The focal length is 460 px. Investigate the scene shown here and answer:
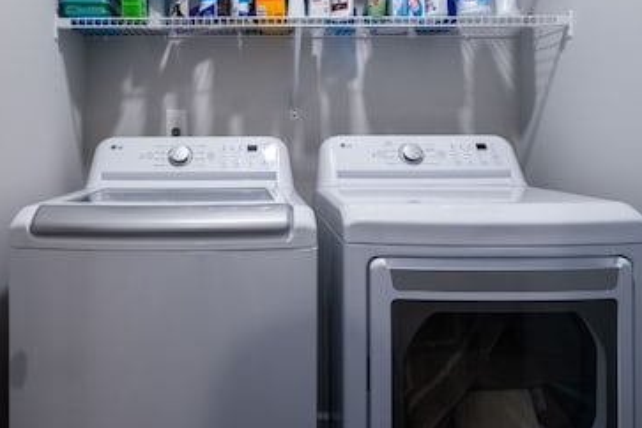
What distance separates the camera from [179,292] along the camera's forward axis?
3.24 feet

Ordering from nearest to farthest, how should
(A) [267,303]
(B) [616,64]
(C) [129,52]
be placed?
1. (A) [267,303]
2. (B) [616,64]
3. (C) [129,52]

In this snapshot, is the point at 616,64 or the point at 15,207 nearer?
the point at 15,207

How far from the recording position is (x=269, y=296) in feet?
3.34

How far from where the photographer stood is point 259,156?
151 centimetres

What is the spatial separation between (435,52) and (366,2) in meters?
0.39

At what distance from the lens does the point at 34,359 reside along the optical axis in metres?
0.97

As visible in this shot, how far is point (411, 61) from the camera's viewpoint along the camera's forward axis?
1.81 metres

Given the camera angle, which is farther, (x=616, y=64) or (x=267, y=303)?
(x=616, y=64)

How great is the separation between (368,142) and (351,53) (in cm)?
43

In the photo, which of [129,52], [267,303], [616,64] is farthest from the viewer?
[129,52]

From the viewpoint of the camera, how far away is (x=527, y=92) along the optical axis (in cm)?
183

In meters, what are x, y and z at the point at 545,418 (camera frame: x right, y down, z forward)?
(0.49, 0.45, 1.18)

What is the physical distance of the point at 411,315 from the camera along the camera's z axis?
107cm

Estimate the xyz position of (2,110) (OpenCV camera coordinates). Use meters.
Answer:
(-0.79, -0.26, 1.03)

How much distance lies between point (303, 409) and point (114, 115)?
4.15ft

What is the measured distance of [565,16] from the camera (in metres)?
1.55

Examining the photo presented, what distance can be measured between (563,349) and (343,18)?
1092mm

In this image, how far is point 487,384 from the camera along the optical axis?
116 centimetres

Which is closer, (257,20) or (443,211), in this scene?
(443,211)

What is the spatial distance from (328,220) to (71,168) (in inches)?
38.0

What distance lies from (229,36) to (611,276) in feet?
4.57

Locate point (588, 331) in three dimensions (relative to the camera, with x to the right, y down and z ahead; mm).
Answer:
(567, 244, 1129)
